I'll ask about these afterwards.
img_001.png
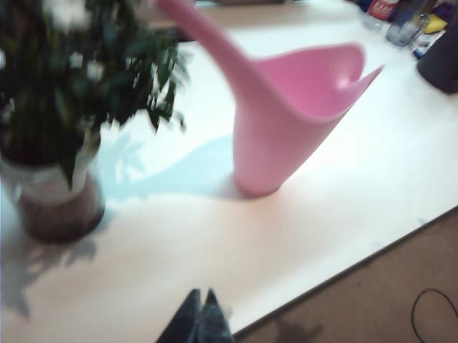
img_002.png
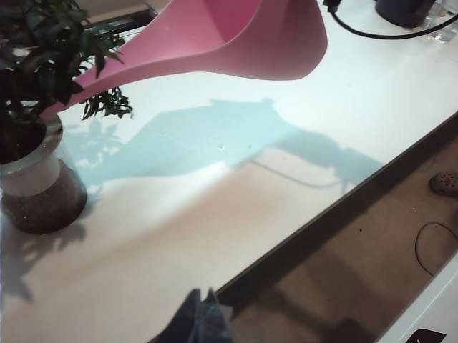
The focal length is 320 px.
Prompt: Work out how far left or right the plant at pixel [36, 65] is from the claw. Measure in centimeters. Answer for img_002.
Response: 12.3 cm left.

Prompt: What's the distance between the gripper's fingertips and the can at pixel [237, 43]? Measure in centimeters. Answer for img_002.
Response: The gap is 28.3 cm.

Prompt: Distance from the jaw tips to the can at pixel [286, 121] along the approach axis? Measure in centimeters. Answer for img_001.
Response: About 27.7 cm.

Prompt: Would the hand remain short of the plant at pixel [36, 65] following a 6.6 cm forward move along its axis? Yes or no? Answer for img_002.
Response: Yes.

